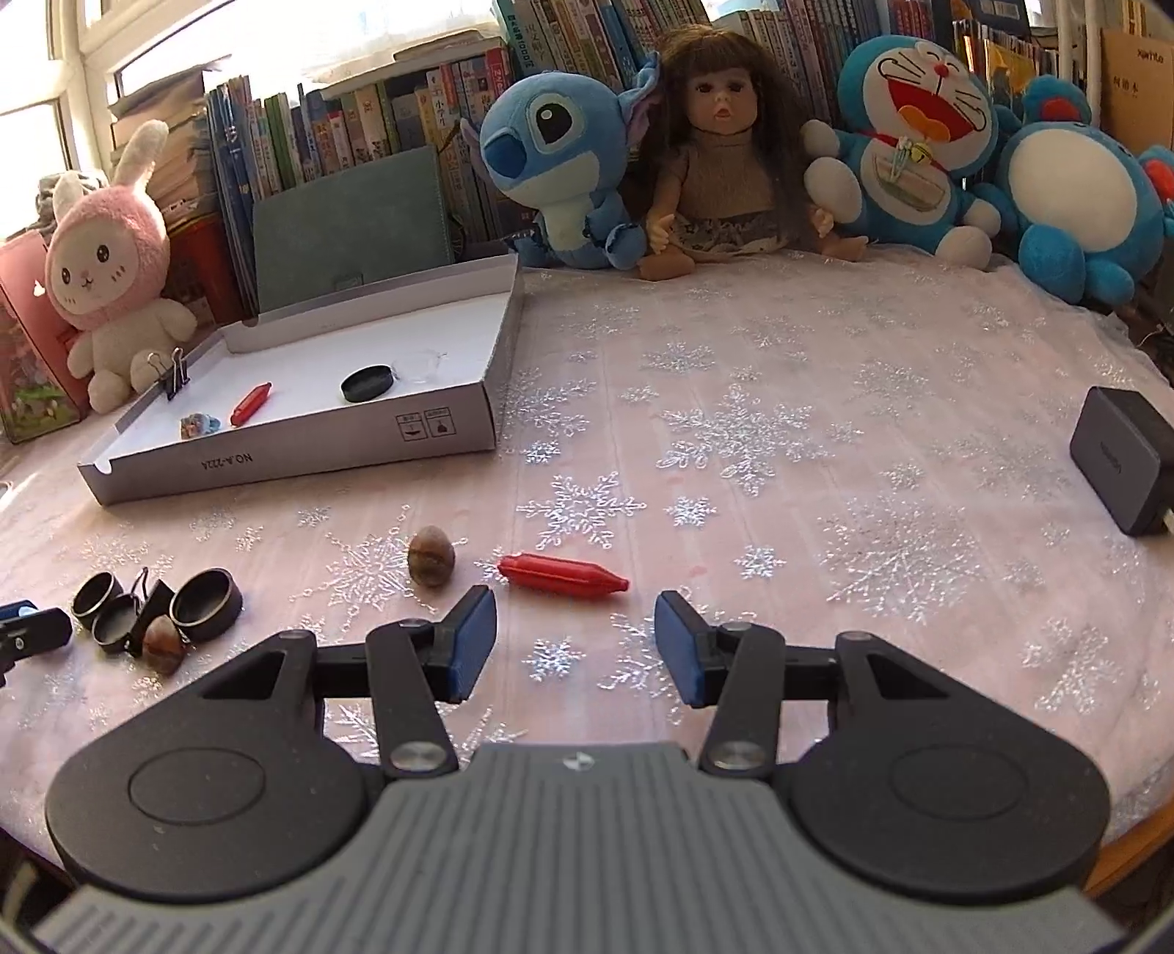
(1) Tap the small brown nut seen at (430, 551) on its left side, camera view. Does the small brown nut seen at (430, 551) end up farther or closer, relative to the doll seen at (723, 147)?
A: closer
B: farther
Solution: A
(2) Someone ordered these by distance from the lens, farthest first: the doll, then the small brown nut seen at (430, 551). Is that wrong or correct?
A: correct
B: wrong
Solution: A
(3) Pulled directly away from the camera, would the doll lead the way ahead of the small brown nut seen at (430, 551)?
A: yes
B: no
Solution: A
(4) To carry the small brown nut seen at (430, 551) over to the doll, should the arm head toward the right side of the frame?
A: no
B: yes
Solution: B
